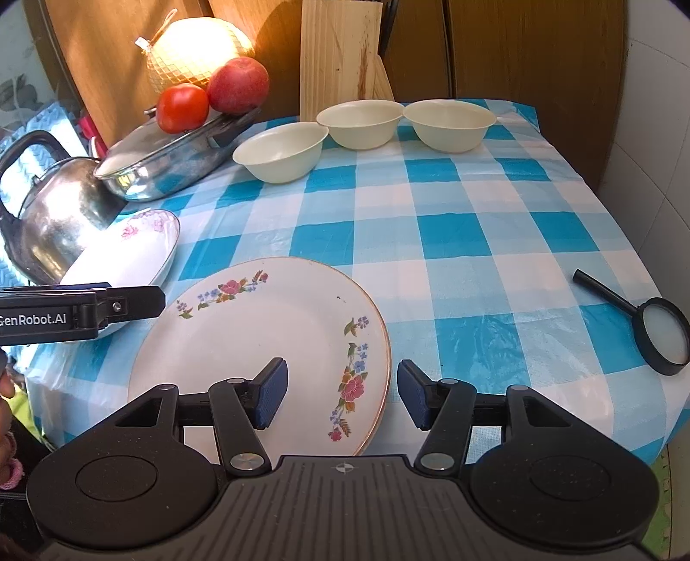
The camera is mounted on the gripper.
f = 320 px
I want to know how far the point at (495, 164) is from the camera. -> 12.6 inches.
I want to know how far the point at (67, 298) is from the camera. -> 3.9 inches.
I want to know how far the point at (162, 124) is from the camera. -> 12.2 inches.
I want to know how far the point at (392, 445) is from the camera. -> 6.3 inches.
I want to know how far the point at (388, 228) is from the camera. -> 10.8 inches.
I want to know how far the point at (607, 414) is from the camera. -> 5.4 inches.
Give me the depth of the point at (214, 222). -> 13.0 inches.
